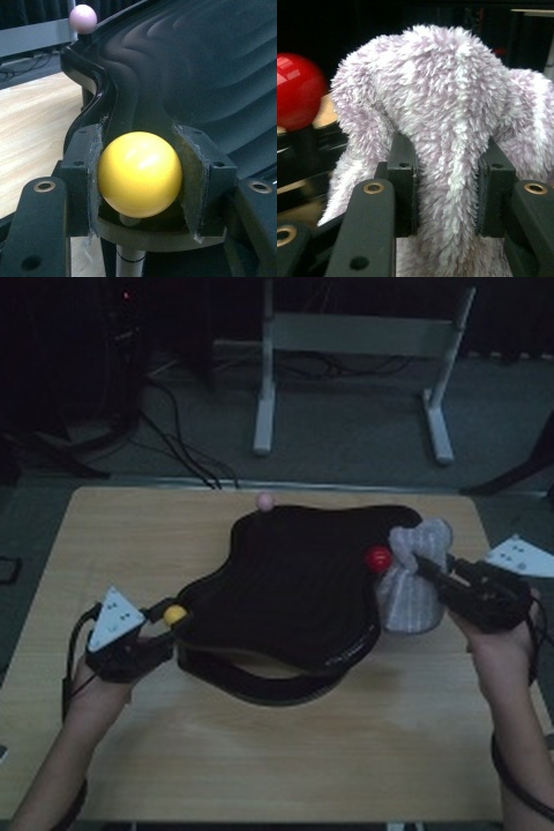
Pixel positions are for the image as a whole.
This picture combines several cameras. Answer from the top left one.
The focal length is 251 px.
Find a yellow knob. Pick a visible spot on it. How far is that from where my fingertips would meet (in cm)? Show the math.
Where the fingertips would meet: pixel (135, 155), depth ≈ 11.4 cm
Yellow knob: pixel (138, 174), depth ≈ 8.4 cm
Forward = object depth − fingertip depth = 8.4 − 11.4 = -3.0 cm
Right of the fingertips ≈ -0.1 cm
Down from the fingertips ≈ 0.5 cm
Distance = √(forward² + right² + down²) = √((-3.0)² + (-0.1)² + 0.5²) = 3.0 cm
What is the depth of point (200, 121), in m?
0.150
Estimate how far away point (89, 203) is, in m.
0.076
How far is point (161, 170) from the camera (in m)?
0.086
